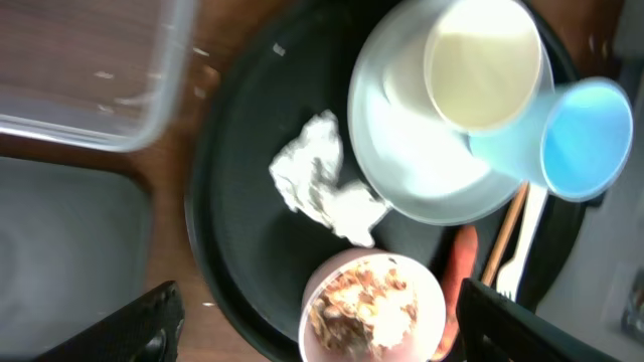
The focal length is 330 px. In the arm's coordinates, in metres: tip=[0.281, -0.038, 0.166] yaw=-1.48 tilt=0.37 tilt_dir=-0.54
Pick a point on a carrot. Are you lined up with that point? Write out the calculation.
Carrot: pixel (466, 242)
Going straight down, the gripper lands at: (272, 190)
Offset right in the image ≈ 0.170 m
Offset up in the image ≈ -0.051 m
Image right, in the arm's axes = (cos(yaw), sin(yaw)) = (cos(-1.48), sin(-1.48)) = (0.091, -0.996)
Image up, in the arm's axes = (-sin(yaw), cos(yaw)) = (0.996, 0.091)
Move = offset right * image right + offset up * image up = 0.170 * (0.091, -0.996) + (-0.051) * (0.996, 0.091) = (-0.035, -0.174) m
New position = tip + move = (0.281, -0.038) + (-0.035, -0.174) = (0.246, -0.212) m
Length of the move = sqrt((-0.035)^2 + (-0.174)^2) = 0.177 m
Lined up (within 0.02 m)? 0.177 >= 0.02, so no
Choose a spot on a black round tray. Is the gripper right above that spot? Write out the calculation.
Black round tray: pixel (263, 246)
Going straight down, the gripper lands at: (272, 190)
Offset right in the image ≈ -0.008 m
Offset up in the image ≈ -0.046 m
Image right, in the arm's axes = (cos(yaw), sin(yaw)) = (cos(-1.48), sin(-1.48)) = (0.091, -0.996)
Image up, in the arm's axes = (-sin(yaw), cos(yaw)) = (0.996, 0.091)
Move = offset right * image right + offset up * image up = -0.008 * (0.091, -0.996) + (-0.046) * (0.996, 0.091) = (-0.047, 0.004) m
New position = tip + move = (0.281, -0.038) + (-0.047, 0.004) = (0.234, -0.034) m
Length of the move = sqrt((-0.047)^2 + 0.004^2) = 0.047 m
Lined up (within 0.02 m)? 0.047 >= 0.02, so no
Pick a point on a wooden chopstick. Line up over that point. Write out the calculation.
Wooden chopstick: pixel (519, 199)
Going straight down, the gripper lands at: (272, 190)
Offset right in the image ≈ 0.236 m
Offset up in the image ≈ -0.017 m
Image right, in the arm's axes = (cos(yaw), sin(yaw)) = (cos(-1.48), sin(-1.48)) = (0.091, -0.996)
Image up, in the arm's axes = (-sin(yaw), cos(yaw)) = (0.996, 0.091)
Move = offset right * image right + offset up * image up = 0.236 * (0.091, -0.996) + (-0.017) * (0.996, 0.091) = (0.005, -0.237) m
New position = tip + move = (0.281, -0.038) + (0.005, -0.237) = (0.286, -0.275) m
Length of the move = sqrt(0.005^2 + (-0.237)^2) = 0.237 m
Already lined up (within 0.02 m)? 0.237 >= 0.02, so no
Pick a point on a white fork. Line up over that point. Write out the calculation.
White fork: pixel (510, 272)
Going straight down, the gripper lands at: (272, 190)
Offset right in the image ≈ 0.233 m
Offset up in the image ≈ -0.089 m
Image right, in the arm's axes = (cos(yaw), sin(yaw)) = (cos(-1.48), sin(-1.48)) = (0.091, -0.996)
Image up, in the arm's axes = (-sin(yaw), cos(yaw)) = (0.996, 0.091)
Move = offset right * image right + offset up * image up = 0.233 * (0.091, -0.996) + (-0.089) * (0.996, 0.091) = (-0.067, -0.240) m
New position = tip + move = (0.281, -0.038) + (-0.067, -0.240) = (0.214, -0.278) m
Length of the move = sqrt((-0.067)^2 + (-0.240)^2) = 0.249 m
Already lined up (within 0.02 m)? 0.249 >= 0.02, so no
